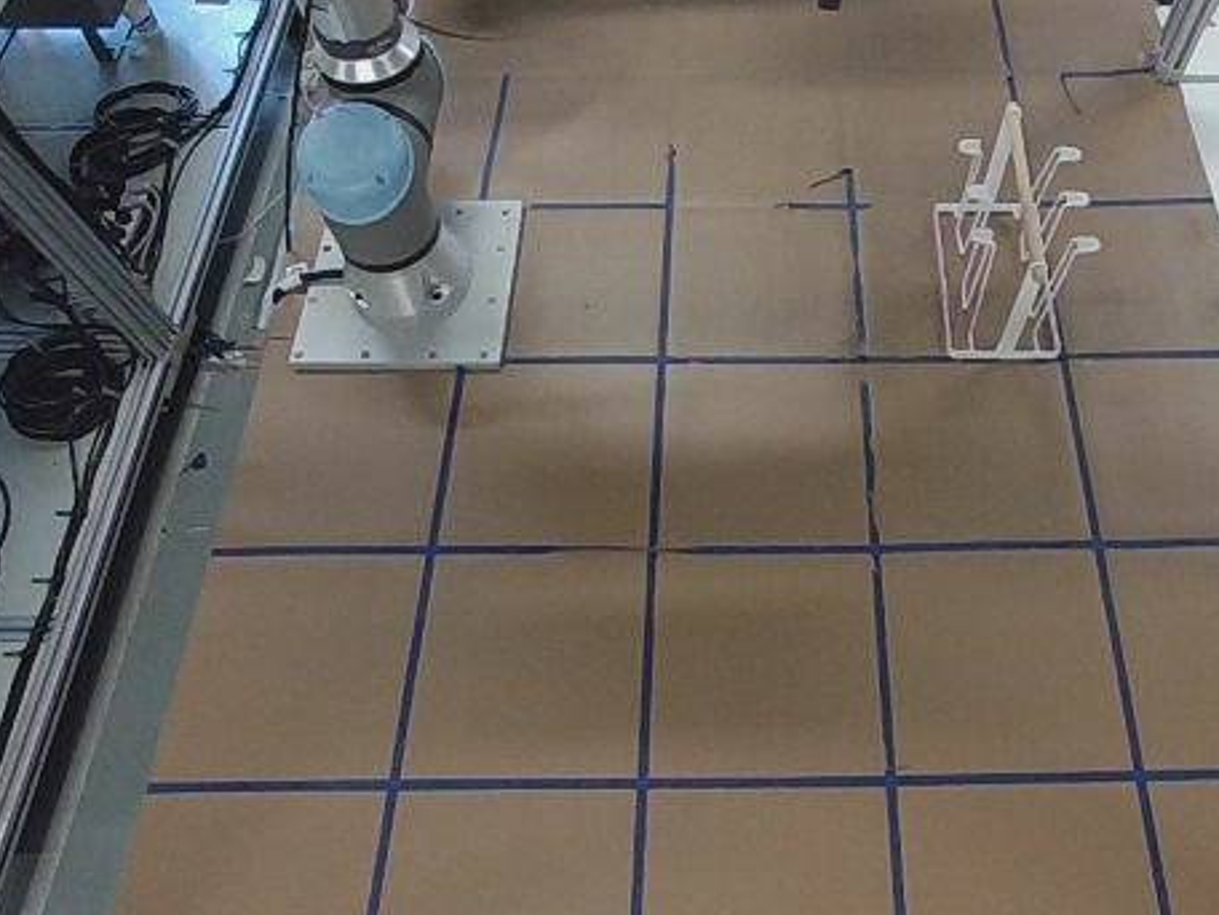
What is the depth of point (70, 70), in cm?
235.2
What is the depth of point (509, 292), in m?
1.221
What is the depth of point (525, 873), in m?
0.907
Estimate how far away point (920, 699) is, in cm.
97.9
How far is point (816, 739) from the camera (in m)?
0.963
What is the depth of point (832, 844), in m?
0.915
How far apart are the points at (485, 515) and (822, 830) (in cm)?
48.2
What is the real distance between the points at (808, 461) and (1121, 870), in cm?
50.1
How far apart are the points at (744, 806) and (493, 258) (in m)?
0.720
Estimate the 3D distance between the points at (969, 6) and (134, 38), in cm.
209.3
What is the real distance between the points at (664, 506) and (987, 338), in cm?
43.7
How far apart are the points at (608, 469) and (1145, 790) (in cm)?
63.5
